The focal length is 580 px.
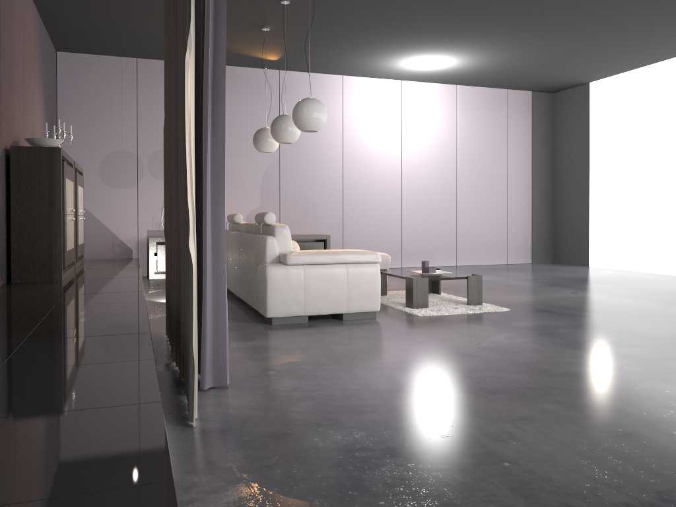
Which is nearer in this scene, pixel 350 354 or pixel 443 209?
pixel 350 354

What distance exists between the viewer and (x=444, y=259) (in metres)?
9.63

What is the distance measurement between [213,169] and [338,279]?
2.02 metres

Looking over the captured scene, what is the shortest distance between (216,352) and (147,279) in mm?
5321

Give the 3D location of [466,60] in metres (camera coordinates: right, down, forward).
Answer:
(1.79, -2.29, 8.16)

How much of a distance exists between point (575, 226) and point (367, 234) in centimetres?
361

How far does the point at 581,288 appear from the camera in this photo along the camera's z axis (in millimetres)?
6661

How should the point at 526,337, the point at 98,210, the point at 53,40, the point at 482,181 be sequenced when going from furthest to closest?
the point at 482,181
the point at 98,210
the point at 53,40
the point at 526,337

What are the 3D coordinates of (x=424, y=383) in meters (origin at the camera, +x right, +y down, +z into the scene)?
(0.42, 0.77, 2.85)

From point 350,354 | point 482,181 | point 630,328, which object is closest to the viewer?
point 350,354

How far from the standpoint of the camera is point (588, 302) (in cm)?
557

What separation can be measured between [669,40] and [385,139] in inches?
158

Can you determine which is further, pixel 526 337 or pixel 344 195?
pixel 344 195

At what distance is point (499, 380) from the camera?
289 cm

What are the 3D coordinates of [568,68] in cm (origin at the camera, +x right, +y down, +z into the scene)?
(339, -230, 861)

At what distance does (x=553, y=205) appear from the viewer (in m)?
10.4

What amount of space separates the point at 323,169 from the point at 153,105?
103 inches

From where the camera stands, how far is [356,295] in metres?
4.58

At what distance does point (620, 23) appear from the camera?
6.62 meters

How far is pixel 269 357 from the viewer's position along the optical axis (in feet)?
11.1

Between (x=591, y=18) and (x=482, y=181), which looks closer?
(x=591, y=18)

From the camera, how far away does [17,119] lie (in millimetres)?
5055

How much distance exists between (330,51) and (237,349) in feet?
16.9
